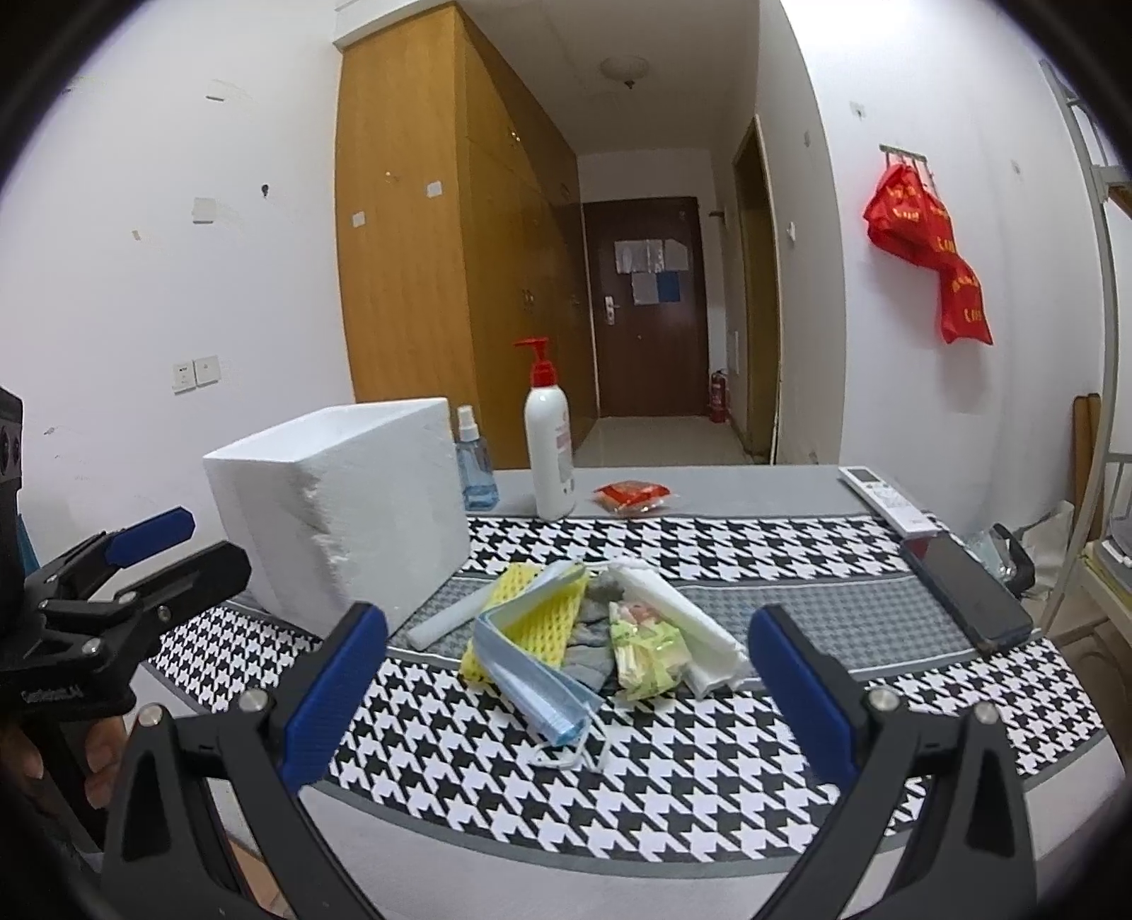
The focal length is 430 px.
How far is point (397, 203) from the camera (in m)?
1.310
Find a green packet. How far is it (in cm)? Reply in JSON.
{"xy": [648, 648], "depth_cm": 23.7}
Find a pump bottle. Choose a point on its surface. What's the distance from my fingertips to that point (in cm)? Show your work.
Where the fingertips would meet: at (570, 601), depth: about 12.9 cm
Pump bottle: at (549, 446), depth: about 45.5 cm
Forward = object depth - fingertip depth = 45.5 - 12.9 = 32.6 cm
Right of the fingertips: about -2.0 cm
Down from the fingertips: about -7.3 cm
Total distance = sqrt(forward^2 + right^2 + down^2) = sqrt(32.6^2 + (-2.0)^2 + (-7.3)^2) = 33.5 cm
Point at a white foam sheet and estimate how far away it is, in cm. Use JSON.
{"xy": [705, 649], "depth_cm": 23.9}
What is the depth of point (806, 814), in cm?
14.2
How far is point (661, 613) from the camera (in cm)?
27.2
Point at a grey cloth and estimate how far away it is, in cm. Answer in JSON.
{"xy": [595, 645], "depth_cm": 27.8}
